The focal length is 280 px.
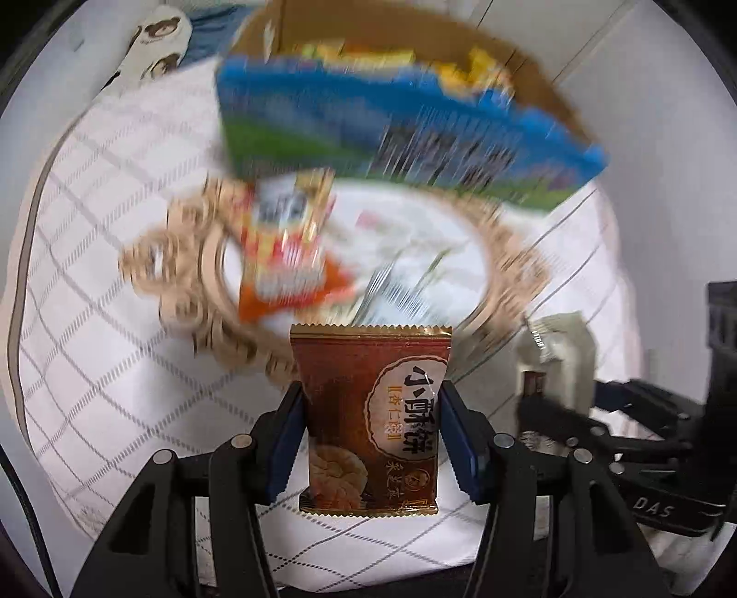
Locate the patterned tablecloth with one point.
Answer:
(106,368)

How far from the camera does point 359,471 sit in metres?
0.099

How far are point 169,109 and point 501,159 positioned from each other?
298 mm

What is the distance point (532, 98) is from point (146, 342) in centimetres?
47.1

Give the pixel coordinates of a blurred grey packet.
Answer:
(391, 299)

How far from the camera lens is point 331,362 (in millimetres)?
101

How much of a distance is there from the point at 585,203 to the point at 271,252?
37.9cm

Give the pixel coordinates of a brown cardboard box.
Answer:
(527,63)

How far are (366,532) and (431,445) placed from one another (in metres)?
0.150

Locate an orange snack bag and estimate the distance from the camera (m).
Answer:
(285, 262), 0.173 m

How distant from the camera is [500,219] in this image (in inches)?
9.03

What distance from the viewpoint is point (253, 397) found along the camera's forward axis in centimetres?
16.5

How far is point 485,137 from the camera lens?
15.0cm

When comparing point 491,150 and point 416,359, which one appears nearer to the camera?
point 416,359

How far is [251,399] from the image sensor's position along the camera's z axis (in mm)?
165

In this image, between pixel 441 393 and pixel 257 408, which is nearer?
pixel 441 393

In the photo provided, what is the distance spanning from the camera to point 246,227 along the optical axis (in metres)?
0.170

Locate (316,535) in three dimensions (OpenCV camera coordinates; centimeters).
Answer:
(-4.3, 18.1, 16.7)

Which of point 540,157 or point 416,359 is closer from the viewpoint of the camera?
point 416,359

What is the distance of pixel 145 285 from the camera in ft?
0.489

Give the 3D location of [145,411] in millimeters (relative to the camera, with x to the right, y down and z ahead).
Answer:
(-160, 74, 143)
